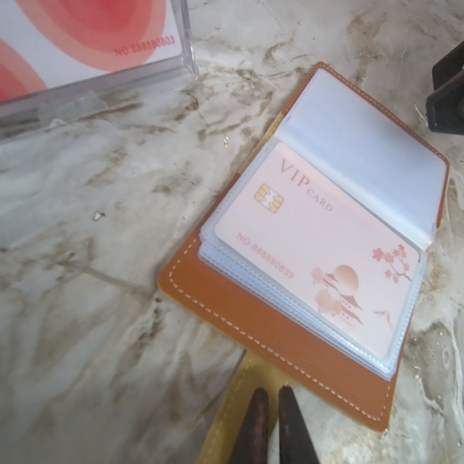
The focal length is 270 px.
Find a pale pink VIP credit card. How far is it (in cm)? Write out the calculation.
Location: (297, 227)
Opposite edges: (245, 186), (402, 307)
Apparent span = sqrt((402 - 245)**2 + (307 - 186)**2) = 198 px
True span ~ 8.5 cm
Distance = focal length * true span / apparent span = 270 * 8.5 / 198 = 11.6 cm
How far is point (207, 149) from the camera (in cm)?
12.6
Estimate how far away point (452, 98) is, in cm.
12.3
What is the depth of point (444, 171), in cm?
15.9
